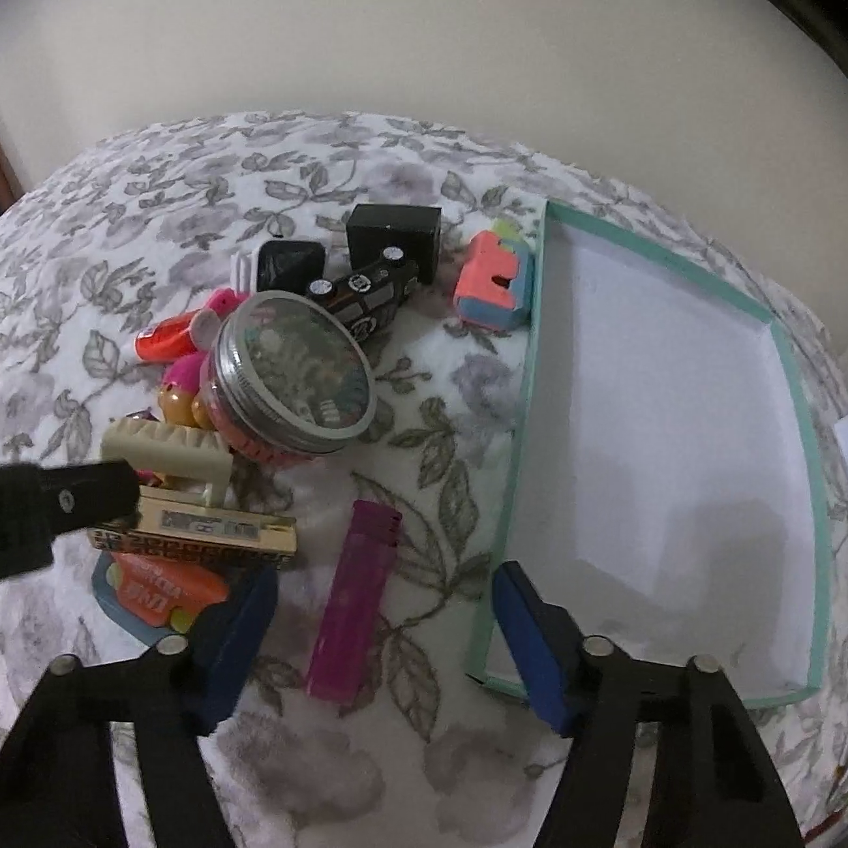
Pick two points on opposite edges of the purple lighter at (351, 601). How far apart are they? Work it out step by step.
Physical size ≈ 1.9 cm
Edge pixels: (329, 595), (378, 609)
Size in pixels = √((378 − 329)² + (609 − 595)²) = 51 px
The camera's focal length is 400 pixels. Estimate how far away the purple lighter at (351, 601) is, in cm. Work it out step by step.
Distance = focal length × physical size / size in pixels = 400 × 1.9 / 51 = 14.9 cm
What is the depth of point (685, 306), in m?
0.23
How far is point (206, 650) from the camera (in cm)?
7.1
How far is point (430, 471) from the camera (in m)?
0.18
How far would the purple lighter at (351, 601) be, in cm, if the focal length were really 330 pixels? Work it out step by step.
Distance = focal length × physical size / size in pixels = 330 × 1.9 / 51 = 12.3 cm
